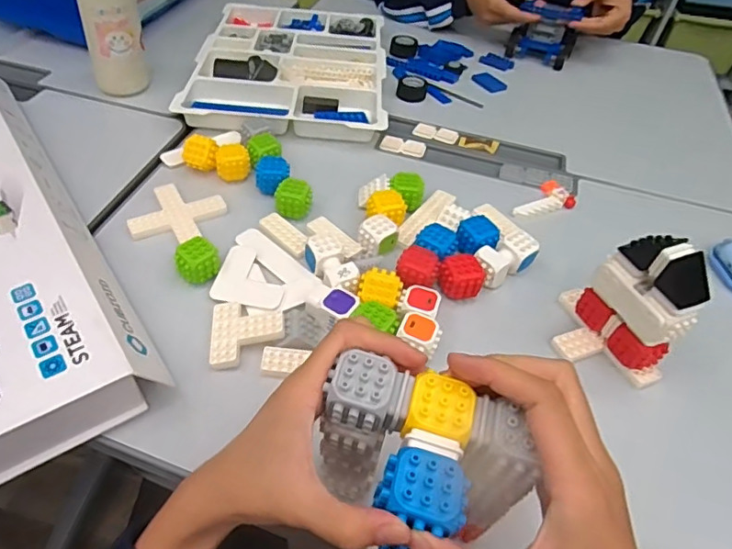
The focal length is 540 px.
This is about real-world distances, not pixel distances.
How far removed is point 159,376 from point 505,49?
2.629 ft

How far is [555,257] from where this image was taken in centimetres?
58.5

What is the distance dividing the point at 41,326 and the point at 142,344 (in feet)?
0.244

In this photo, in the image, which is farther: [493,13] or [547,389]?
[493,13]

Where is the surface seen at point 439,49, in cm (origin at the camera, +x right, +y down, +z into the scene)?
(11.6, -36.7, 90.0)

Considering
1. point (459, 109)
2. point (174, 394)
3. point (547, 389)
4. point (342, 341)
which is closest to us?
point (547, 389)

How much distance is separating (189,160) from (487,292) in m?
0.356

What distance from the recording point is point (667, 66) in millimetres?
971

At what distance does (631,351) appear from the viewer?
47.5 cm

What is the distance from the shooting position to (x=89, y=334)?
14.75 inches

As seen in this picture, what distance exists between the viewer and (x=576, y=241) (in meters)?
0.601

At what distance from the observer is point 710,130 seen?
822 millimetres

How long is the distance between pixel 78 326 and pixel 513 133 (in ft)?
2.024

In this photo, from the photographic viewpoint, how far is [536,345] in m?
0.497

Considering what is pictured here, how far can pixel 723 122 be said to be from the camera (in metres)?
0.846

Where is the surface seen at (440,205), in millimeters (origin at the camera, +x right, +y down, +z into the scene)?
(79, -76, 604)

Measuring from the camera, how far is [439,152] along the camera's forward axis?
708 millimetres

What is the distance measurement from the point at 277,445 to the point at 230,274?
0.262m

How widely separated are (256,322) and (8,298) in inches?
7.70

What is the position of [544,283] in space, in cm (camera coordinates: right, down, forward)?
(17.2, 0.9, 55.8)

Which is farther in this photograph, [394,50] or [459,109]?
[394,50]

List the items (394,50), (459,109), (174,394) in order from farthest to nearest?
(394,50) > (459,109) > (174,394)

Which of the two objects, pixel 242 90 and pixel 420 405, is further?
pixel 242 90
